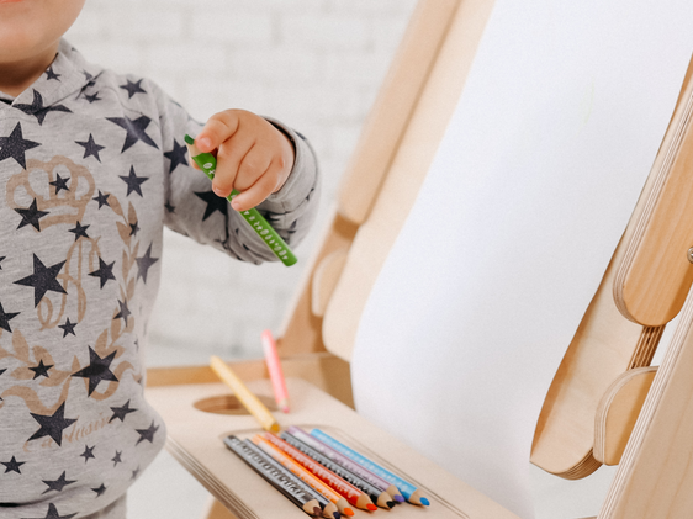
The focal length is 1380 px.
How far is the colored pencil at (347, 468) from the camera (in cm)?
98.0
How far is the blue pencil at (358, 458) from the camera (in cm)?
97.0
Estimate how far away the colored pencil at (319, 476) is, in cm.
96.5
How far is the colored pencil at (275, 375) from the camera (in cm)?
120.5
